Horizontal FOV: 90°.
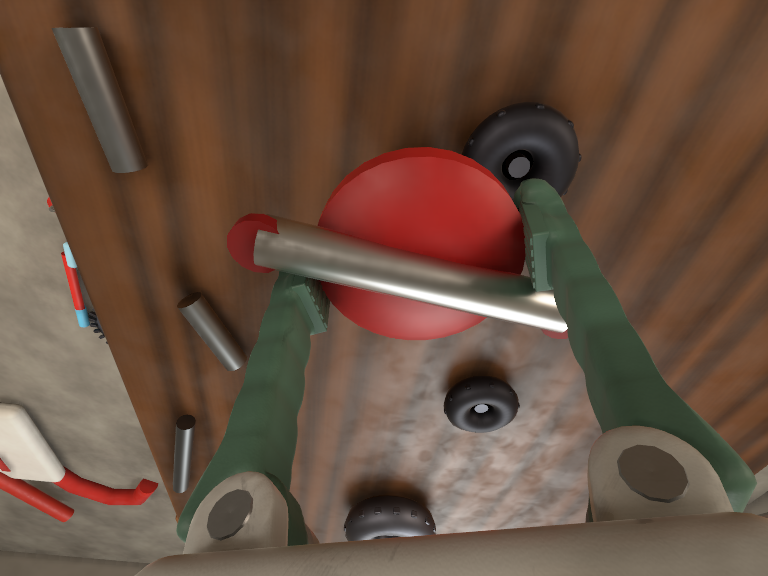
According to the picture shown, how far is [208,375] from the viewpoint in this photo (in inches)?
14.27

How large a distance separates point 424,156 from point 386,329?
77 mm

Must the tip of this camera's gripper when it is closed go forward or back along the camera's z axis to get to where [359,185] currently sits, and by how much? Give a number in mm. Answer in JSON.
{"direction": "back", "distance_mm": 36}

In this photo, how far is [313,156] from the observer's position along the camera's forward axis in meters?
0.239

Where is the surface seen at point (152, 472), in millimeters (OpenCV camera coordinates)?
(-1201, 957, 1979)

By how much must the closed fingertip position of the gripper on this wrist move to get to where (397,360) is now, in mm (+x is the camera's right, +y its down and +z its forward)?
(-3, 86, 167)

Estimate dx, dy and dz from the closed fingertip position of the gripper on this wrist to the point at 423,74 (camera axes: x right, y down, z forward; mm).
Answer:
(7, -97, 36)

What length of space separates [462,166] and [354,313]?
0.076 meters

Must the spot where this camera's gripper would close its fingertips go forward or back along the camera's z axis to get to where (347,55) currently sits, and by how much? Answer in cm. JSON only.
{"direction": "forward", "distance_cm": 3.2}

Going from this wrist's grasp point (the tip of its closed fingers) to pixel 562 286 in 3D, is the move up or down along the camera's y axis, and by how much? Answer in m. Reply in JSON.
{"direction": "down", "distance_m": 0.021}

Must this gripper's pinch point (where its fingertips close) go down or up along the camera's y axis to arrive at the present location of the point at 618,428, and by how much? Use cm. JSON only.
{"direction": "down", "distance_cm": 4.6}

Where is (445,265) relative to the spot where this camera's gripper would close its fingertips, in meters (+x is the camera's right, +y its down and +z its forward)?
(0.008, 0.012, -0.030)

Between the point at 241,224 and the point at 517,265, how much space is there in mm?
107

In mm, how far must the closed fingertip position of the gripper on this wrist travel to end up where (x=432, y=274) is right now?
37

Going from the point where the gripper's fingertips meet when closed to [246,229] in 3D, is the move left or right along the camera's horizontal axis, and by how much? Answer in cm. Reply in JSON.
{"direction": "left", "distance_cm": 6.4}

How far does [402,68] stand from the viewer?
8.27 inches

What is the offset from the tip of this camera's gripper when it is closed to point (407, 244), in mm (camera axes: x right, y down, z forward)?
(-6, 5, -32)

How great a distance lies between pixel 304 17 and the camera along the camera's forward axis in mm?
198

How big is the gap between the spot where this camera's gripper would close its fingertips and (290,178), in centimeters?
11.7

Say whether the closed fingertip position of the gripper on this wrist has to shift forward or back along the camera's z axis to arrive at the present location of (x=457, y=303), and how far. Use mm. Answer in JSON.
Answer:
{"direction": "back", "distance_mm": 28}
